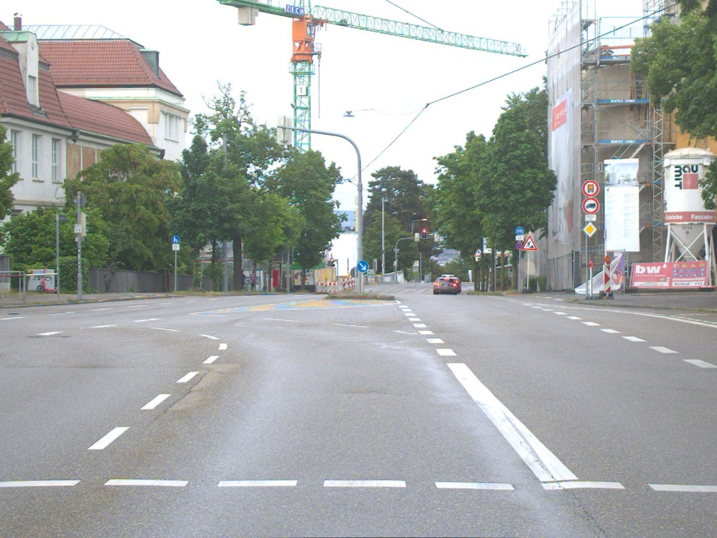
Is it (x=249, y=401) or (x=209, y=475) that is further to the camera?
(x=249, y=401)

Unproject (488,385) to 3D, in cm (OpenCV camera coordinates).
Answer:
(147, 131, 1733)

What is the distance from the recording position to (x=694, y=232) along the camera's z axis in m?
70.7

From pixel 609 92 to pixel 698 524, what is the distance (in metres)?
71.3

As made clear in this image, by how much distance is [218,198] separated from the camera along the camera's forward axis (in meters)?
77.9

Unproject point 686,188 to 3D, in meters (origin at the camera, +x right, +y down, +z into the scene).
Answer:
(15.14, -3.70, 70.66)

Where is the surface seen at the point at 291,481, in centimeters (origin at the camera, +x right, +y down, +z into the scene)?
(-44, 140, 1015)

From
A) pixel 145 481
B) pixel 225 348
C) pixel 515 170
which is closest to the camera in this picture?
pixel 145 481

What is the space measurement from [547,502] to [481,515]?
592 millimetres

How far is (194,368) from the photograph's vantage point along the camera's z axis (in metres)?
19.8

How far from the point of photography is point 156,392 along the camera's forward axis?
1641 centimetres

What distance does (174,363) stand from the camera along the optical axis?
66.4ft

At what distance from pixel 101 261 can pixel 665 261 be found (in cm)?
2572

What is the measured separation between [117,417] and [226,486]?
4.27 meters

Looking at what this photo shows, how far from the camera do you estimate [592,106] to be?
7583cm

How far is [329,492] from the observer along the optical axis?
31.4ft

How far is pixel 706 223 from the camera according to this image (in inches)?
2769

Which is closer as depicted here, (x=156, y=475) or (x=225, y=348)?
(x=156, y=475)

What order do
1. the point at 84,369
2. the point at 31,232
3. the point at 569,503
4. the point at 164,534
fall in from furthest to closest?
the point at 31,232 > the point at 84,369 > the point at 569,503 > the point at 164,534

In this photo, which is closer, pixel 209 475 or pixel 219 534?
pixel 219 534

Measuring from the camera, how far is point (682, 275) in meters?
69.8

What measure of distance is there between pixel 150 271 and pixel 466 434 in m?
68.3

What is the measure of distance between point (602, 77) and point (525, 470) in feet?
232
